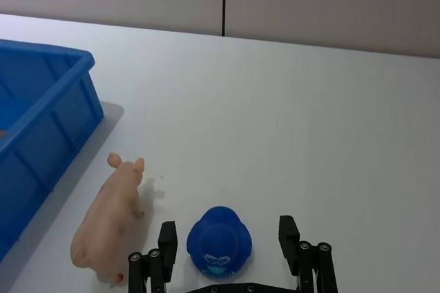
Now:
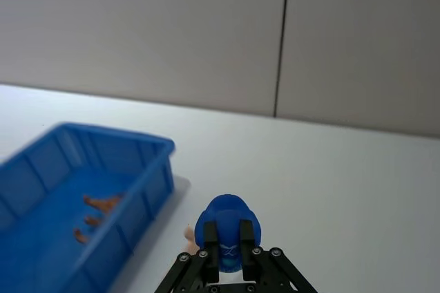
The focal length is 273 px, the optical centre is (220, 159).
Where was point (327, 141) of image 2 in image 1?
[279, 60]
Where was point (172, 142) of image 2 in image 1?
[89, 54]
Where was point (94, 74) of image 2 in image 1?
out of view
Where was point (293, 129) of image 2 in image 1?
[243, 49]
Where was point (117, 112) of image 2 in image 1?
[29, 33]
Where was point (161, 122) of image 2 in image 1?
[88, 44]
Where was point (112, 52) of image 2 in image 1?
out of view
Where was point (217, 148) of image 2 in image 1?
[155, 71]
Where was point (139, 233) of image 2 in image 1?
[57, 166]
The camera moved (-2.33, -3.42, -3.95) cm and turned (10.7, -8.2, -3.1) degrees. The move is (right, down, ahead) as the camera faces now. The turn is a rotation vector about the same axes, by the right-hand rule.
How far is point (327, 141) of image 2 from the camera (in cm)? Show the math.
In image 1: (279, 60)
Lens distortion: small
With the camera's turn undone = (279, 60) rotated by (-10.7, 8.2, 3.1) degrees = (322, 116)
Disparity in y = 116 − 141 = -25 px
Pixels from centre = 116 − 159 = -43 px
Depth = (focal length × move down − pixels from centre × move ahead) ÷ disparity = (273 × (-3.42) − (-43) × (-3.95)) ÷ (-25) = (-933.66 − 169.85) ÷ (-25) = -1103.51 ÷ (-25) = 44.1 cm
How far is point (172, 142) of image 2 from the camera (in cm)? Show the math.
In image 1: (89, 54)
Lens distortion: small
With the camera's turn undone = (89, 54) rotated by (-10.7, 8.2, 3.1) degrees = (143, 108)
Disparity in y = 108 − 142 = -34 px
Pixels from centre = 108 − 159 = -51 px
Depth = (focal length × move down − pixels from centre × move ahead) ÷ disparity = (273 × (-3.42) − (-51) × (-3.95)) ÷ (-34) = (-933.66 − 201.45) ÷ (-34) = -1135.11 ÷ (-34) = 33.4 cm
